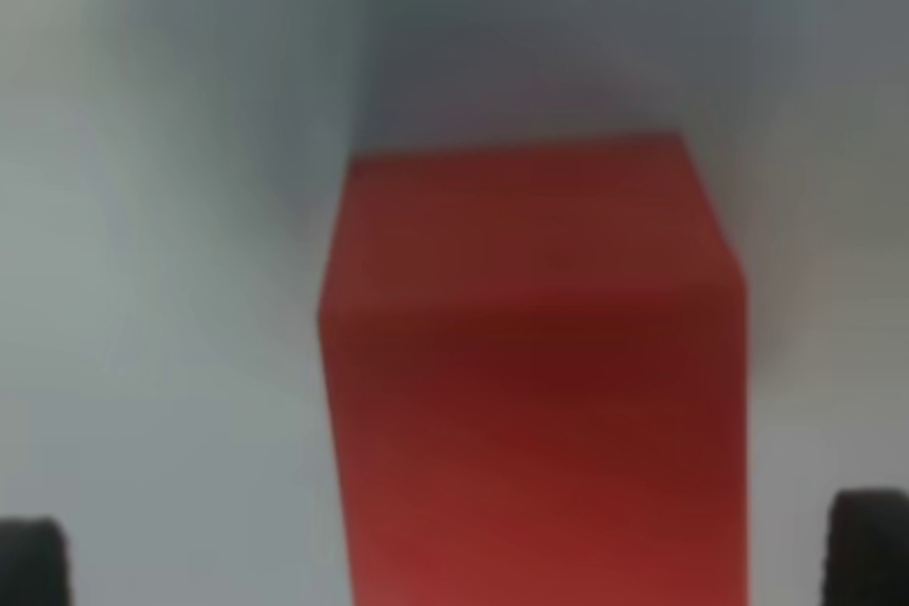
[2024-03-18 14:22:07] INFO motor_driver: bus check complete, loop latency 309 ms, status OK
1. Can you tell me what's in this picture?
A slightly blurry close-up shows a red, box-shaped block against a pale grey surface, with dark gripper tips at the lower left and right edges.
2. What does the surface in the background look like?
It is a plain, pale grey surface with soft shadows across it.
3. If we only count the gripper's forward direction, how far is the red block at 536,400 from the fingertips? Roughly is fine. Don't use digits.
Fifteen millimetres.
4. If I want the fingers aimed exactly at the red block at 536,400, how do I shift them without going forward? Roughly is fine. Don't use digits.
Right: ten millimetres, then up: nine millimetres.
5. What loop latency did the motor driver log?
The logged loop latency was 309 ms.
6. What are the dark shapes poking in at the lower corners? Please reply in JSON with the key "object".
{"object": "gripper fingers"}
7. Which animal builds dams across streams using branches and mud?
The beaver
